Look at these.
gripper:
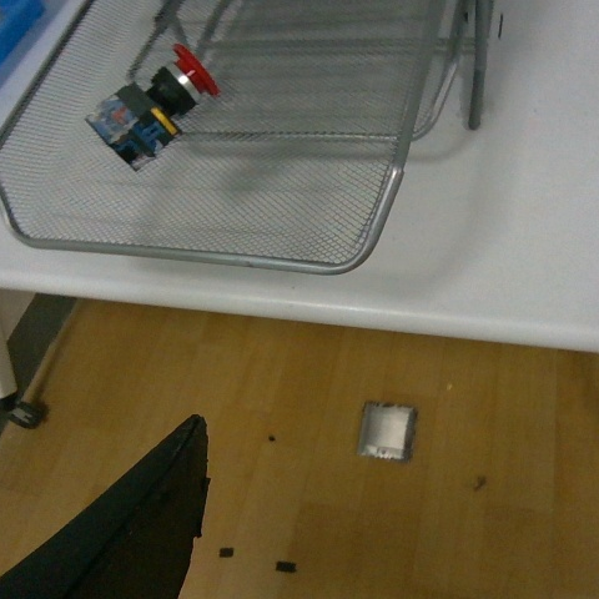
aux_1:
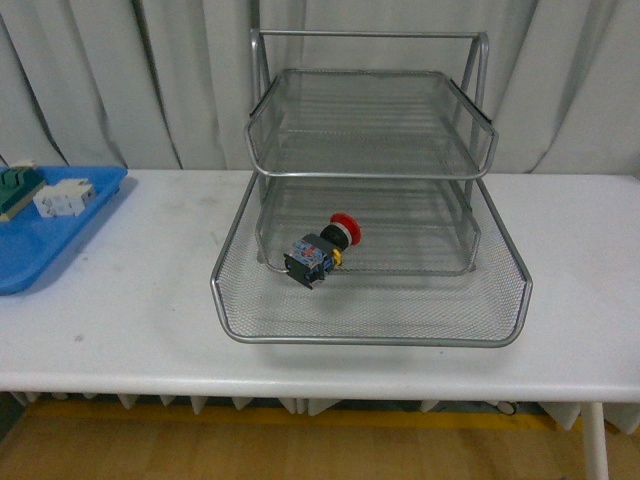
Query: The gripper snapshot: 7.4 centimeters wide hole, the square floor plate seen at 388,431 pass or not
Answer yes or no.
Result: No
